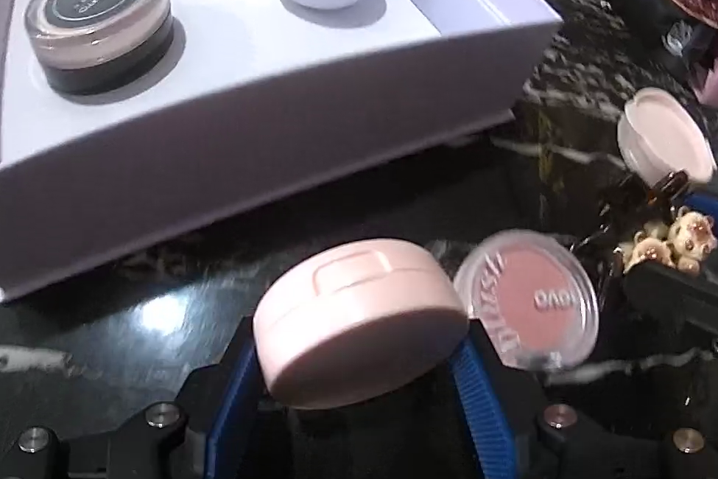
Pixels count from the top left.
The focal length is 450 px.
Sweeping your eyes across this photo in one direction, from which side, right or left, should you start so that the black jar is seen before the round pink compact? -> Left.
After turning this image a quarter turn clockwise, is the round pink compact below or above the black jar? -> Below.
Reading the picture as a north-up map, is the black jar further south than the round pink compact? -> No.
